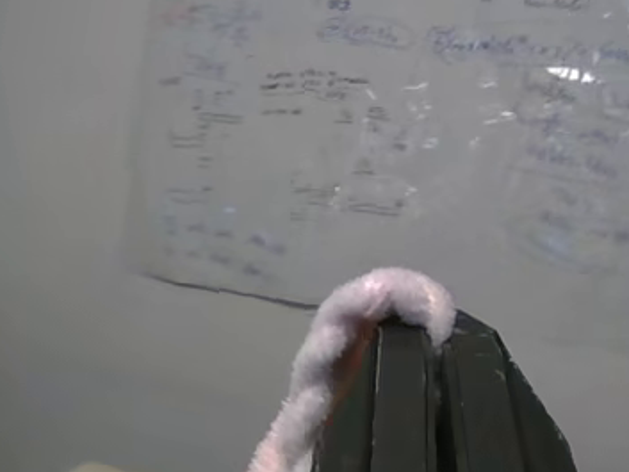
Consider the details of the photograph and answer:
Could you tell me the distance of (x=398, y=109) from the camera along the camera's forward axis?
1251 mm

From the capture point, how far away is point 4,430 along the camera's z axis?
5.079ft

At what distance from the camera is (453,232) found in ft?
4.040

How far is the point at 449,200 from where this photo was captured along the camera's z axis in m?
1.231

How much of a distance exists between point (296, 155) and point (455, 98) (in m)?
0.307

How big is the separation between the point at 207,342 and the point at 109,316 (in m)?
0.224

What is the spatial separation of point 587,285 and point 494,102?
352 mm

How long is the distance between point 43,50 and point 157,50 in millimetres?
261

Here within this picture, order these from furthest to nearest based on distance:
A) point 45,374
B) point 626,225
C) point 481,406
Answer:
1. point 45,374
2. point 626,225
3. point 481,406

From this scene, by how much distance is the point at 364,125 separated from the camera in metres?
1.270

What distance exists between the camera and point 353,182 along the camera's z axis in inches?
50.43

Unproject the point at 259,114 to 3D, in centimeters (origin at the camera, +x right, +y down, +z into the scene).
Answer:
(-10.3, -22.7, 132.9)

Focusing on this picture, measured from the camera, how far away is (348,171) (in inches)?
50.53

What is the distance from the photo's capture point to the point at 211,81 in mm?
1354

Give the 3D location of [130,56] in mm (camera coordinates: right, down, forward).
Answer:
(-360, -354, 1403)

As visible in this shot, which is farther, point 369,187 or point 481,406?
point 369,187

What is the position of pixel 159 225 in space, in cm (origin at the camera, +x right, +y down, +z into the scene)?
(-30.6, -2.1, 140.5)

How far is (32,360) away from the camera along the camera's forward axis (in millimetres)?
1515

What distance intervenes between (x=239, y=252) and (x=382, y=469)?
1281 mm

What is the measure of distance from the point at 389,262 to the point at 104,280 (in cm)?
59.5

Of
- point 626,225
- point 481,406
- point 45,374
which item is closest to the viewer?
point 481,406

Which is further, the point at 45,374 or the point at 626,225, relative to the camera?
the point at 45,374
